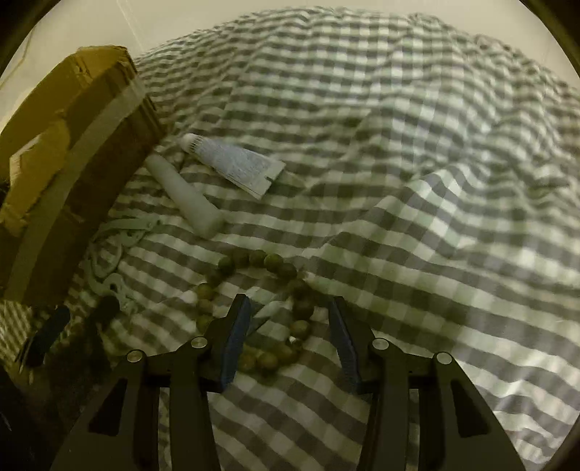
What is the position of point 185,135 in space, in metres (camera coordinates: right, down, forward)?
(-0.101, -0.105, 0.184)

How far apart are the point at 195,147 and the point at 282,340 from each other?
16.9 cm

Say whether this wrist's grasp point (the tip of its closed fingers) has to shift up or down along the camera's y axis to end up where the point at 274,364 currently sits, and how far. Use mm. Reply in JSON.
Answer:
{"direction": "down", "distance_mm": 28}

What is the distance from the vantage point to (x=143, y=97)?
148 millimetres

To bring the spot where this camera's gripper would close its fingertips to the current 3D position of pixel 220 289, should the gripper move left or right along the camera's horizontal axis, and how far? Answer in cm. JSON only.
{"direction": "left", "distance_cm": 4.4}

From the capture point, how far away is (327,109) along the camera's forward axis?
0.162 m

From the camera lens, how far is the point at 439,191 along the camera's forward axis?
110 millimetres

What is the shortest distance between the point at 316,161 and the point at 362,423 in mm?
159

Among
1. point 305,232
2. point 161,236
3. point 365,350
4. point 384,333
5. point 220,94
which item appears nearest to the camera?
point 365,350

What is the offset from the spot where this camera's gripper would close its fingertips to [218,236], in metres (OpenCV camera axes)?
(-0.051, -0.041, 0.025)

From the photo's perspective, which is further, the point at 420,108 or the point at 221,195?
the point at 221,195

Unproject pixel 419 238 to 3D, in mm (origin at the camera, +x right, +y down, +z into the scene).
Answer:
(69, -2, 104)

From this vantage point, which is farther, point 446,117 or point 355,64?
point 355,64

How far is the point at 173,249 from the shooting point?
0.158 meters

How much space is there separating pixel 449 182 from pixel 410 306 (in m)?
0.083

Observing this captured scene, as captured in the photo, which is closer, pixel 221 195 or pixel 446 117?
pixel 446 117

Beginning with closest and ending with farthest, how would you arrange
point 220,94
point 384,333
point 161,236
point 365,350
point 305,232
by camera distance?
1. point 365,350
2. point 384,333
3. point 305,232
4. point 161,236
5. point 220,94

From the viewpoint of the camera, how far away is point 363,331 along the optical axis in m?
0.085

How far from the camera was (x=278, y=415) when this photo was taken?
0.282 feet

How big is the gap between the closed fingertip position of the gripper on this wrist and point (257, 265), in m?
0.032

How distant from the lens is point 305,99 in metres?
0.167

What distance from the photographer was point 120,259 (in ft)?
0.548

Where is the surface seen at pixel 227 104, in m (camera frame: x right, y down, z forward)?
(-0.059, -0.134, 0.182)

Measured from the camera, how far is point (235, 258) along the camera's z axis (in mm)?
144

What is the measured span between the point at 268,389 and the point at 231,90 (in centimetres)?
25.0

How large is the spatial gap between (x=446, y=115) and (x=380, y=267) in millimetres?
118

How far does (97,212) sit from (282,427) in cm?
25.5
